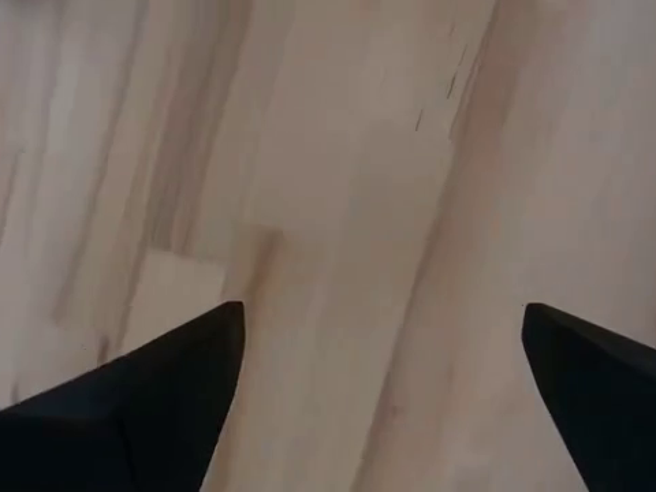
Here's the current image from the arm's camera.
| the spot at (578,301) range from camera | 21.8 cm |
| depth to the spot at (254,23) | 21.1 cm |
| spatial distance the spot at (171,450) to the spot at (233,242) | 15.6 cm |
| the spot at (481,428) camera depth | 22.7 cm |
| the spot at (592,299) camera range | 21.8 cm |
| sensor-to-spot at (171,450) distance | 7.2 cm |
| range to the spot at (52,290) | 22.8 cm |
| the spot at (233,242) depth from viewpoint | 22.2 cm |
